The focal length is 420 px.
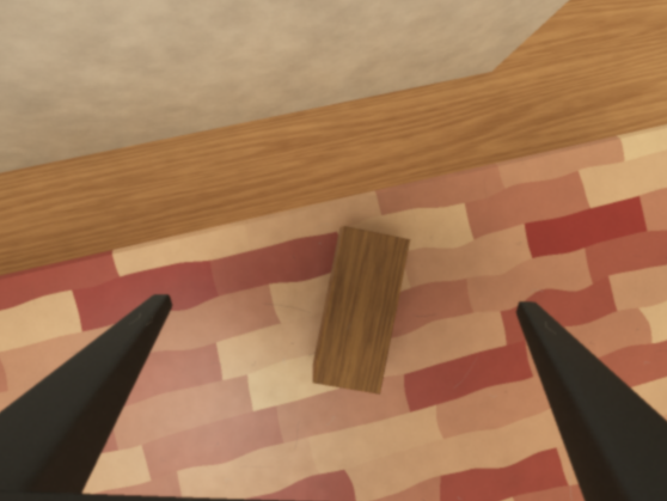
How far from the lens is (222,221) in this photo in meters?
0.793

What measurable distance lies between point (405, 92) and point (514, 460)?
0.726 metres

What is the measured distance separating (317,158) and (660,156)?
0.637 m

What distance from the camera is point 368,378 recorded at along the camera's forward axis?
176mm

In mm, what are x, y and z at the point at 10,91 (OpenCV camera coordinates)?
(-364, -180, 487)

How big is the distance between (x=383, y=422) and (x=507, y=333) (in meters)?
0.074

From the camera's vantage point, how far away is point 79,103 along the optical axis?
1.826 feet

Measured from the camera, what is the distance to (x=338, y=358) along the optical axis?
0.576 ft

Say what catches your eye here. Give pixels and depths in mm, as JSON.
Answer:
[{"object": "block", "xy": [360, 310], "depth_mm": 175}]

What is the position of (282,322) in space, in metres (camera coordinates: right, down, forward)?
(-0.023, 0.033, 0.198)

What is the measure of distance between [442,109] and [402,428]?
72.8cm

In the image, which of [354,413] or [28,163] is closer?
[354,413]

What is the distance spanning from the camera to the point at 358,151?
0.803 metres

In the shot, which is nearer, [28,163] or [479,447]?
[479,447]

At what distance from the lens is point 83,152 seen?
2.487 ft

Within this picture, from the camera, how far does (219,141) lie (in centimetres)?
78.9

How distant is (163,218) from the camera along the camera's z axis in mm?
787
